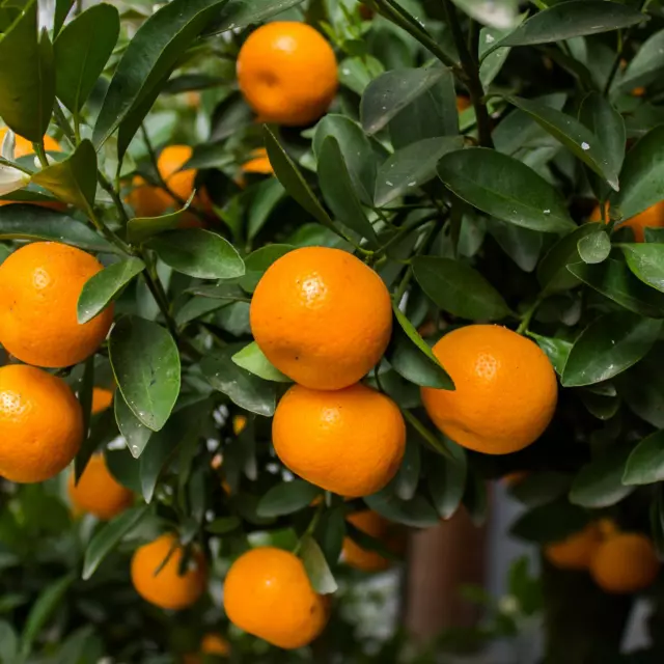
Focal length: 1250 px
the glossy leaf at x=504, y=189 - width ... 0.024 metres
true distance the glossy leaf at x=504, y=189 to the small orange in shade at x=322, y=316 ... 0.099 metres
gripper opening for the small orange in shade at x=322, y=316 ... 0.051 metres
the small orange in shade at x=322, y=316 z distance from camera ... 0.463 metres
